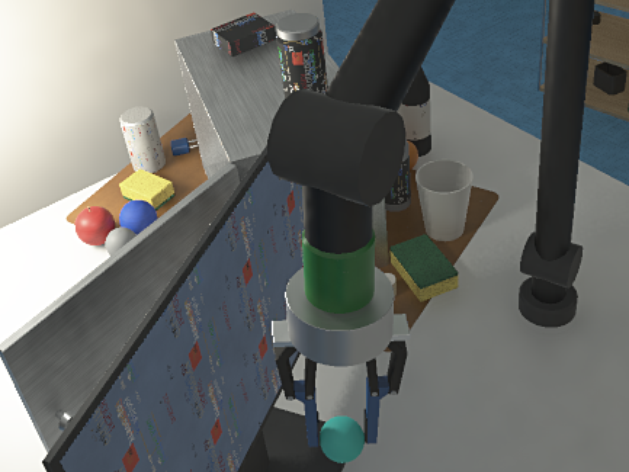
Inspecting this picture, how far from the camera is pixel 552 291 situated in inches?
47.61

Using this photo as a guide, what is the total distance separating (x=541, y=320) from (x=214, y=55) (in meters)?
0.661

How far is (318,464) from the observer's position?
1.095 m

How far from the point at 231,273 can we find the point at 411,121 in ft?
2.452

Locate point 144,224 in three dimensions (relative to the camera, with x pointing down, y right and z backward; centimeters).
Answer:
(-2.0, -29.6, -143.9)

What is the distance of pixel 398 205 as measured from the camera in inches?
57.25

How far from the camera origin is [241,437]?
973mm

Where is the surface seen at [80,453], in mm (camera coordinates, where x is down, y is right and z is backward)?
(172, -185, -664)

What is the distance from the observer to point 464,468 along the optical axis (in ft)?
3.557

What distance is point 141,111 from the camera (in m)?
1.568

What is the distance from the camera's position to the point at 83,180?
182.8 cm

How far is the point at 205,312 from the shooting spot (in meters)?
0.826

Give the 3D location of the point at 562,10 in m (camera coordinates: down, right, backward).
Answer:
(-0.247, 0.271, -0.916)

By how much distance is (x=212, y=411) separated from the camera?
88.5 cm
